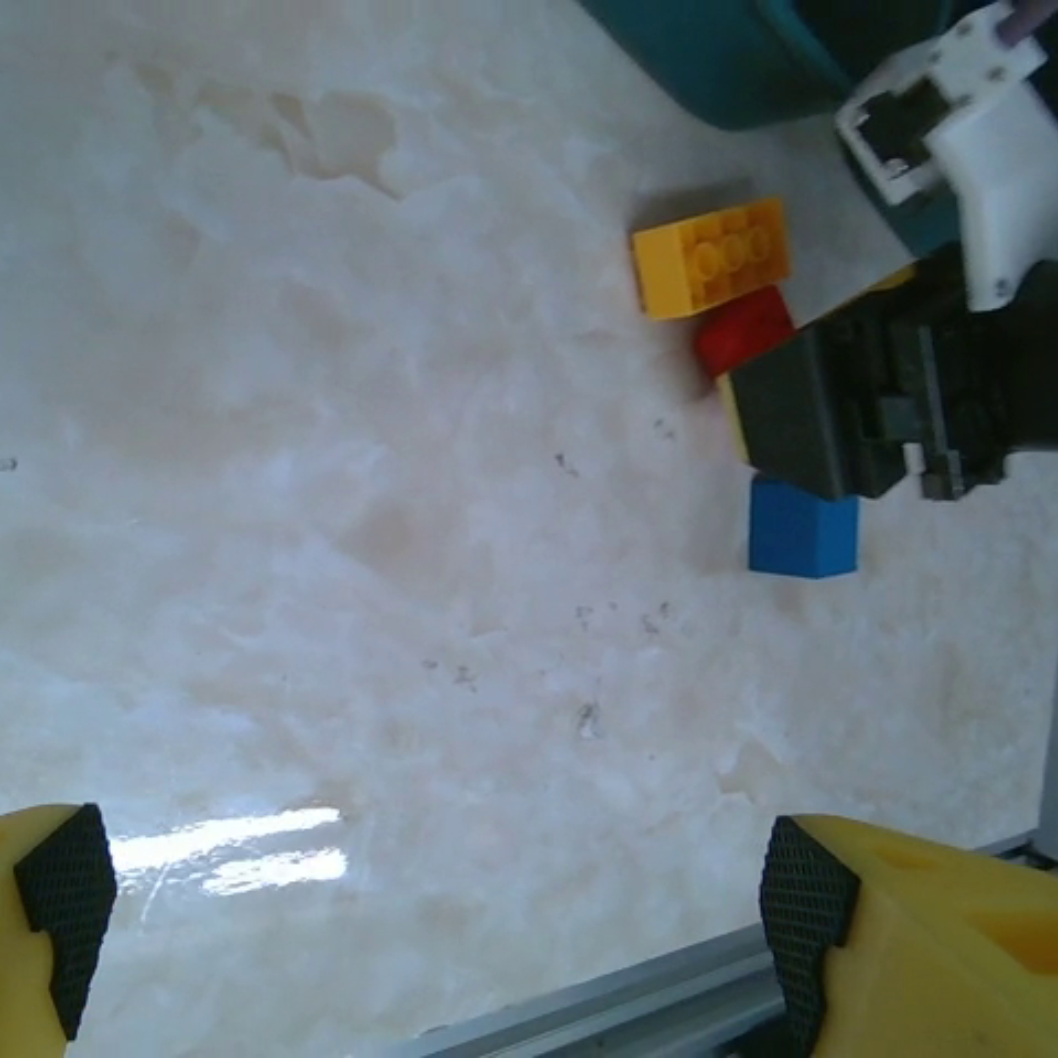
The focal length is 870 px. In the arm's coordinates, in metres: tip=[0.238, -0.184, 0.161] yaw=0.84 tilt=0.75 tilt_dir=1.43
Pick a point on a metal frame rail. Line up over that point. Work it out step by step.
Metal frame rail: at (735, 1003)
Going straight down, the gripper lands at: (63, 640)
Offset right in the image ≈ 0.294 m
Offset up in the image ≈ -0.205 m
Image right, in the arm's axes = (cos(yaw), sin(yaw)) = (cos(0.84), sin(0.84)) = (0.667, 0.745)
Image up, in the arm's axes = (-sin(yaw), cos(yaw)) = (-0.745, 0.667)
Move = offset right × image right + offset up × image up = 0.294 × (0.667, 0.745) + (-0.205) × (-0.745, 0.667) = (0.349, 0.082) m
New position = tip + move = (0.238, -0.184) + (0.349, 0.082) = (0.587, -0.102) m
Distance to move = √(0.349² + 0.082²) = 0.359 m
Lined up before moving (within 0.02 m)? 0.359 ≥ 0.02, so no
